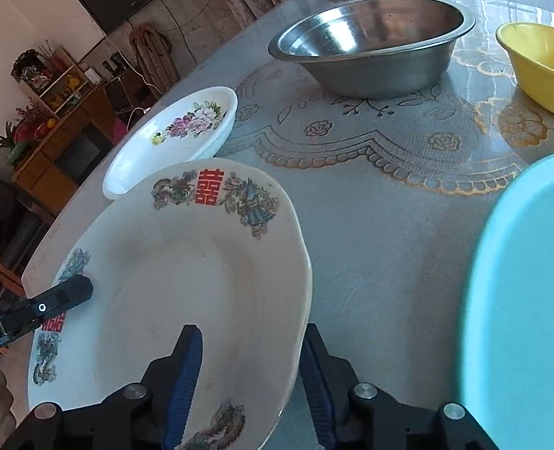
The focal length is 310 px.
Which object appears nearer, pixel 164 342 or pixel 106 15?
pixel 164 342

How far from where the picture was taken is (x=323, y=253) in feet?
0.500

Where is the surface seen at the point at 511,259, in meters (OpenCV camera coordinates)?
(0.105, 0.012, 0.107)

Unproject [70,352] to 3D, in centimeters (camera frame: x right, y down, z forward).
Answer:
(-13.4, 8.2, 15.5)

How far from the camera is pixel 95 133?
2.468 meters

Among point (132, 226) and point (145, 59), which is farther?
point (145, 59)

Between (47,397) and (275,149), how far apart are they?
23.5cm

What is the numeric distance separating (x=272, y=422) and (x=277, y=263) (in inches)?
2.35

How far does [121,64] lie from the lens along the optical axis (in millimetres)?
1846

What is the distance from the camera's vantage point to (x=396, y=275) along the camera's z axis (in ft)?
0.424

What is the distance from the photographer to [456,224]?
0.429ft

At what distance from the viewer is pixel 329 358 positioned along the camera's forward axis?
0.289 ft

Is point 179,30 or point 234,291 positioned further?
point 179,30

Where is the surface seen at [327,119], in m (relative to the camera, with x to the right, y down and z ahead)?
(0.039, -0.080, 0.223)

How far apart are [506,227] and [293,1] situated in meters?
0.733

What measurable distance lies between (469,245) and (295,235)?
3.27 inches

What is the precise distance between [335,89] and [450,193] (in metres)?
0.130

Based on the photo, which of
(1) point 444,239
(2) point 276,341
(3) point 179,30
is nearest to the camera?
(2) point 276,341

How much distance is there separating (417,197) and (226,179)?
101 millimetres

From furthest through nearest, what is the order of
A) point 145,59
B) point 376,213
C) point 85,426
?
point 145,59, point 376,213, point 85,426

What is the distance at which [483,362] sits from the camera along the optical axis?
87 millimetres

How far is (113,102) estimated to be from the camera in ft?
6.735

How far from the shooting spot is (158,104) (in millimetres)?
453
